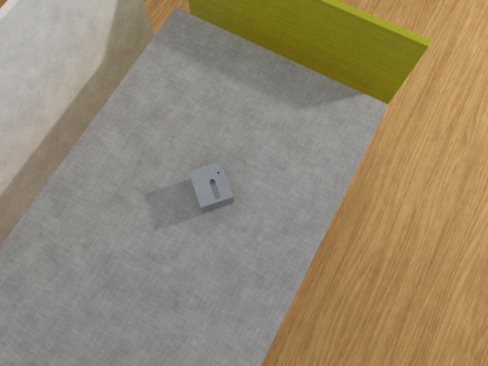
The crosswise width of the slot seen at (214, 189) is 0.5 in.
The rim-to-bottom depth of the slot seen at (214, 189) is 0.6 in.
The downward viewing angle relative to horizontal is 72°.
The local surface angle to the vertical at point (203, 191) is 90°.
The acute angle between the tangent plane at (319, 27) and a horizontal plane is 90°.
